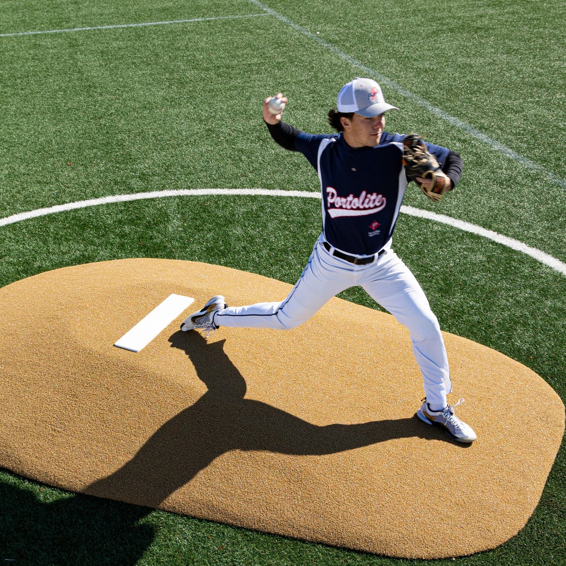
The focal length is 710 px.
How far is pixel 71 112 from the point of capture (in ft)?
35.4

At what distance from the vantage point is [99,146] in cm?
978

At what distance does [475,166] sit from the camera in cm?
936

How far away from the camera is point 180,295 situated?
6381 millimetres

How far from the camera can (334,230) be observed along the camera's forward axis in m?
4.90

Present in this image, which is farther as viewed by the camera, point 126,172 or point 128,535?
point 126,172

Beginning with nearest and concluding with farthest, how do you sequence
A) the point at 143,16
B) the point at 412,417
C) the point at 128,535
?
the point at 128,535 < the point at 412,417 < the point at 143,16

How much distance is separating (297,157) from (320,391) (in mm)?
4829

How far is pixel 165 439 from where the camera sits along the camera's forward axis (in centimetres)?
507

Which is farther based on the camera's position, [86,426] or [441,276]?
[441,276]

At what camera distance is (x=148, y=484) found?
4.77 metres

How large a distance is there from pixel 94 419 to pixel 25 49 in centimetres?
1038

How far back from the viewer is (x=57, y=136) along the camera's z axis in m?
10.0

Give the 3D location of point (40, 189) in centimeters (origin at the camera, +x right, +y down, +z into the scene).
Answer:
(-300, -116, 871)

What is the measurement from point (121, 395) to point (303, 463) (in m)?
1.51

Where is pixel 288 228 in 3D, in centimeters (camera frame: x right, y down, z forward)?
(6, -60, 796)

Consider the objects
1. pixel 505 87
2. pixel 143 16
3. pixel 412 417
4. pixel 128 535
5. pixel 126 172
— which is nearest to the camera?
pixel 128 535

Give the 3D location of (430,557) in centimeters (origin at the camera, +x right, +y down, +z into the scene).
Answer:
(92, 171, 438)

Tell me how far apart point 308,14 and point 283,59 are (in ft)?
10.3

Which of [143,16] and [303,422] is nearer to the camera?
[303,422]

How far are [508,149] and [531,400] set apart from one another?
16.8 ft

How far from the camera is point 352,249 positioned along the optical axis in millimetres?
4859

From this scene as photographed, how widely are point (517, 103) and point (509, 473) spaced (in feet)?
25.2
